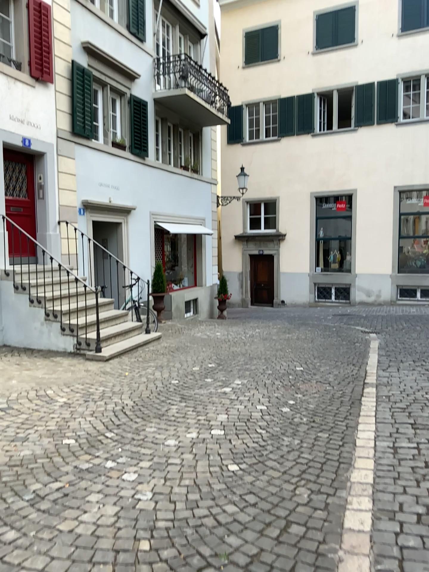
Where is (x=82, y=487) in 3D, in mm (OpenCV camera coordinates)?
(-829, 1267, 2963)

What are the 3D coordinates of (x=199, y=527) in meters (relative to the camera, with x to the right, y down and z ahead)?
(-0.09, 1.30, 2.53)

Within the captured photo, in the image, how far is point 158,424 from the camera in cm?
415

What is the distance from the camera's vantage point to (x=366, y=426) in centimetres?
414

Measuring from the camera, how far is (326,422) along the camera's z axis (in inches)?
167

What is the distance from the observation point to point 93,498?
9.25 ft

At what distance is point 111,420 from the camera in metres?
4.27

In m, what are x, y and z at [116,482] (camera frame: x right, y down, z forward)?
(-0.63, 1.27, 3.03)

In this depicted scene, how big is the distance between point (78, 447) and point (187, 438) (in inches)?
33.6

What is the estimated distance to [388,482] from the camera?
3.04 m

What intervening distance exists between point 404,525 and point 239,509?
896 millimetres

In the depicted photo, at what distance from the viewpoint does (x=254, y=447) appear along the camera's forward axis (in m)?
3.68

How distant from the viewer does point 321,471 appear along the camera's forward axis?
3248mm

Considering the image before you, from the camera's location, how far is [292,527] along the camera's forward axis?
2549 mm
